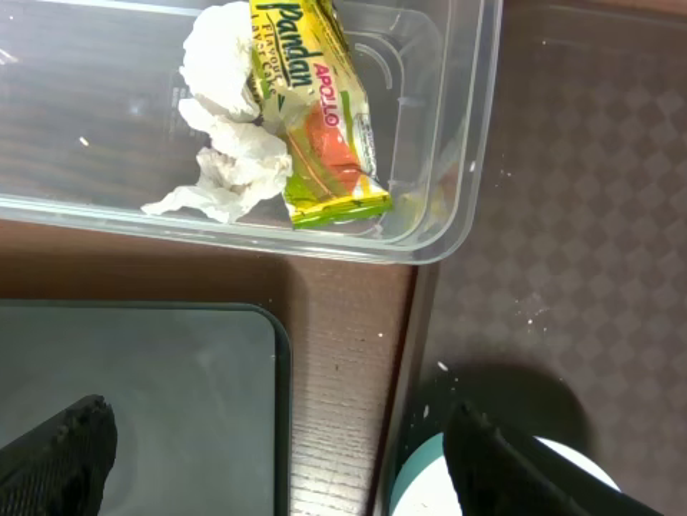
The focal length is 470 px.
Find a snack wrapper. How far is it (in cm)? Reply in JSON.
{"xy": [308, 91], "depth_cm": 24.0}
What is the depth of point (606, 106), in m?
0.25
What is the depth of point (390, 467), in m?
0.27
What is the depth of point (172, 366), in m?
0.27
